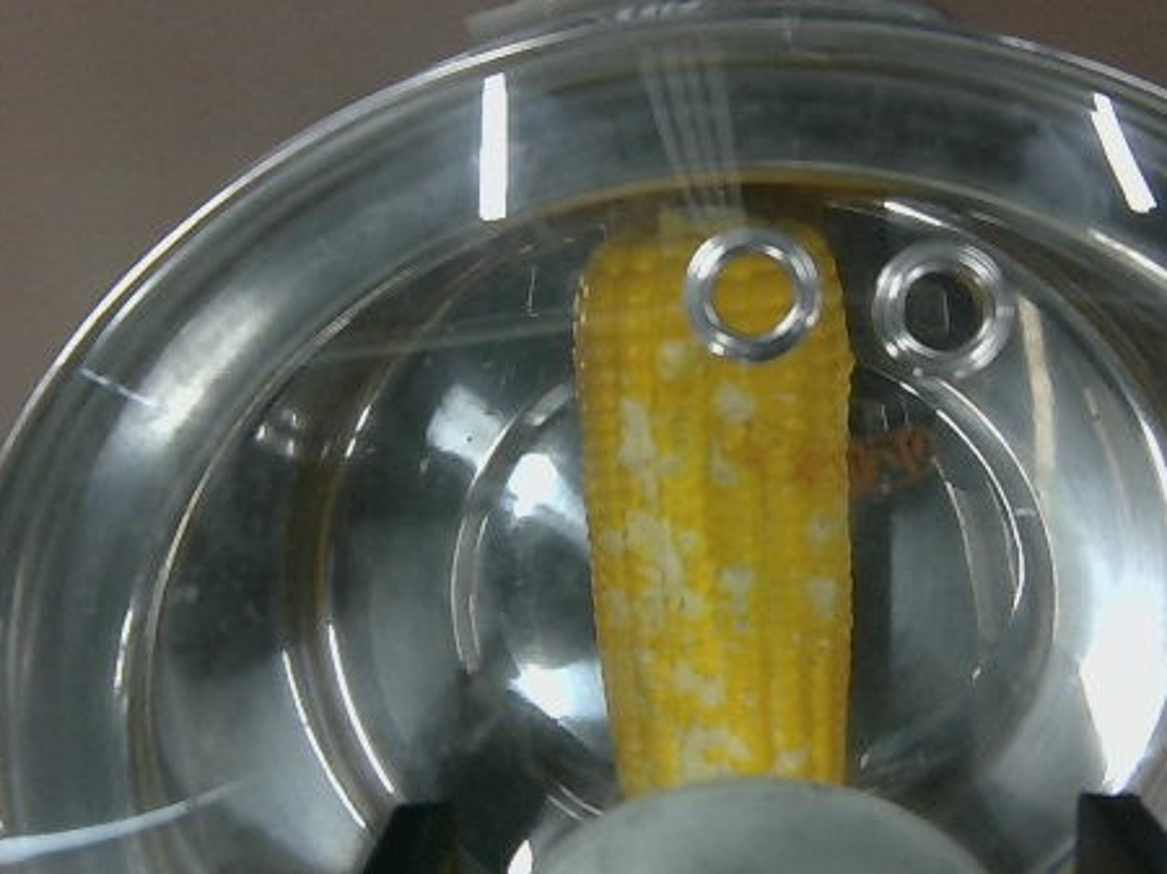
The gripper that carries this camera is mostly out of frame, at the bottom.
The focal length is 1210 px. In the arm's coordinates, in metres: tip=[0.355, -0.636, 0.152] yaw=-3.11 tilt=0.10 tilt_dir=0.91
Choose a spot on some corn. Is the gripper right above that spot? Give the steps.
Corn: at (714, 455)
Going straight down, the gripper lands at: (760, 838)
Gap right in the image ≈ -0.008 m
Gap up in the image ≈ 0.039 m
Image right, in the arm's axes = (cos(yaw), sin(yaw)) = (cos(-3.11), sin(-3.11)) = (-1.000, -0.032)
Image up, in the arm's axes = (-sin(yaw), cos(yaw)) = (0.032, -1.000)
Move = gap right × image right + gap up × image up = -0.008 × (-1.000, -0.032) + 0.039 × (0.032, -1.000) = (0.009, -0.039) m
Goal = tip + move = (0.355, -0.636) + (0.009, -0.039) = (0.364, -0.675) m
Length of the move = √(0.009² + (-0.039)²) = 0.040 m
Lined up (within 0.02 m)? 0.040 ≥ 0.02, so no
